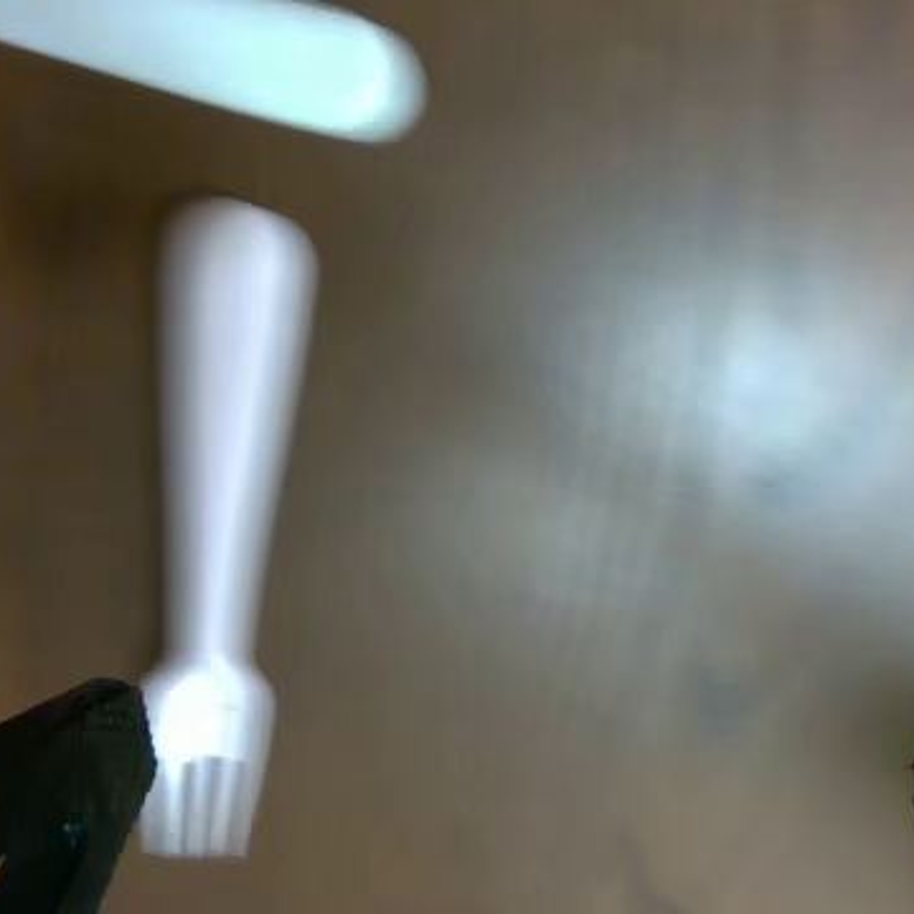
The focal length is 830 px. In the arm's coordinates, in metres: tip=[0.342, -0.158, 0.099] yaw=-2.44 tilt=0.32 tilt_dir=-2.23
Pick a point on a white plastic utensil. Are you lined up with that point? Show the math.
White plastic utensil: pixel (239, 257)
Where the gripper would land: (383, 442)
Error right in the picture ≈ -0.027 m
Error up in the picture ≈ 0.044 m
Picture right, in the arm's axes = (cos(yaw), sin(yaw)) = (cos(-2.44), sin(-2.44)) = (-0.764, -0.645)
Picture up, in the arm's axes = (-sin(yaw), cos(yaw)) = (0.645, -0.764)
Move = error right * picture right + error up * picture up = -0.027 * (-0.764, -0.645) + 0.044 * (0.645, -0.764) = (0.049, -0.016) m
Goal = tip + move = (0.342, -0.158) + (0.049, -0.016) = (0.391, -0.174) m
Length of the move = sqrt(0.049^2 + (-0.016)^2) = 0.052 m
Lined up (within 0.02 m)? 0.052 >= 0.02, so no
